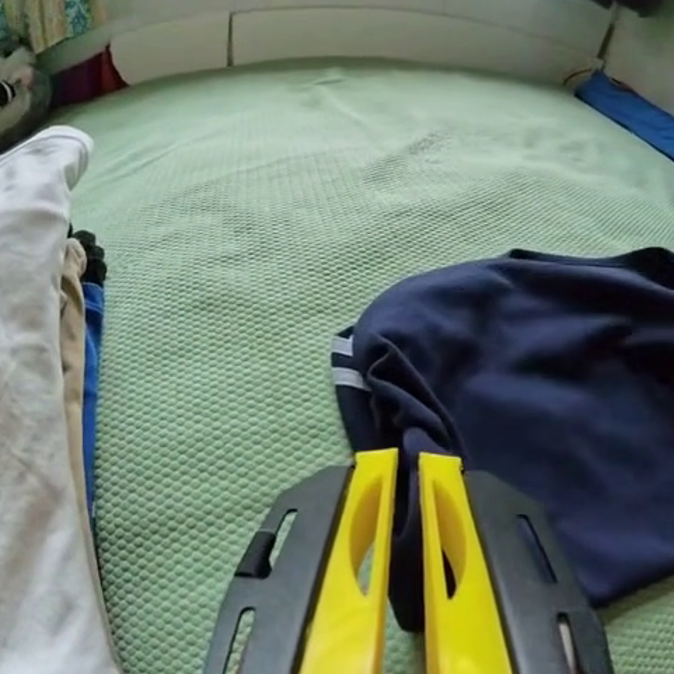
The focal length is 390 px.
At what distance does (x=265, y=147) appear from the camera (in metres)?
0.577

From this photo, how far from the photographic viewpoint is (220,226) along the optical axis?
418 millimetres

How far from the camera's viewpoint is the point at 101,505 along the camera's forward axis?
0.222m

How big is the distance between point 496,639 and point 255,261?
0.359 metres

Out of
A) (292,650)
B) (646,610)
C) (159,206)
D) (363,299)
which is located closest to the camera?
(292,650)

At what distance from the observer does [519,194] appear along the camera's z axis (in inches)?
19.08

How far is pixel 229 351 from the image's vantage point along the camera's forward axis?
30.3 centimetres

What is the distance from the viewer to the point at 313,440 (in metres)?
0.249

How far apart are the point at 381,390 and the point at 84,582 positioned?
200 millimetres

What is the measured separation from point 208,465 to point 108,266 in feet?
0.862

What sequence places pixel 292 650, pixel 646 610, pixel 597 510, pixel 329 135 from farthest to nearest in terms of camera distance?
pixel 329 135 → pixel 597 510 → pixel 646 610 → pixel 292 650

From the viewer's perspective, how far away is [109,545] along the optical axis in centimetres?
20.7

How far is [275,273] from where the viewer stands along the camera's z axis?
1.175 ft

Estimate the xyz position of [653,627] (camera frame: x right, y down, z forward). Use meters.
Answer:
(0.198, 0.167, 0.142)

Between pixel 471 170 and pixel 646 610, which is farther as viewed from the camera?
pixel 471 170

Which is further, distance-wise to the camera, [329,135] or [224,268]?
[329,135]

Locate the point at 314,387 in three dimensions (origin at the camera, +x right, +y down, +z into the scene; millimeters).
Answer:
(-16, 34, 276)

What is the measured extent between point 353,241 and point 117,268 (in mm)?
234

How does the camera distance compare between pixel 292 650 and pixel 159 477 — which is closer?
pixel 292 650

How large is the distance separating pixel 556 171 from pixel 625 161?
30.4cm

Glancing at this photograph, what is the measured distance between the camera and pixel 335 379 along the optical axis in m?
0.274

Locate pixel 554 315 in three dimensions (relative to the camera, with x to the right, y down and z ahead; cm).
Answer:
(18.0, -2.8, 30.7)
